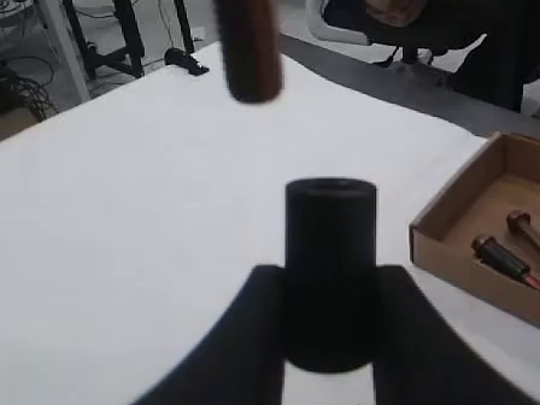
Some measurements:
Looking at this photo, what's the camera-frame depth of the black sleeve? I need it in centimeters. 11.0 centimeters
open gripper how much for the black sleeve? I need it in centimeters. 1.8 centimeters
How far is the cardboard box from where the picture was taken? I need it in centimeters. 40.8 centimeters
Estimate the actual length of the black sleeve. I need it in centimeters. 3.7 centimeters
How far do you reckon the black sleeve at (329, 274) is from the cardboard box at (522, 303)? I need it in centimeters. 33.6 centimeters
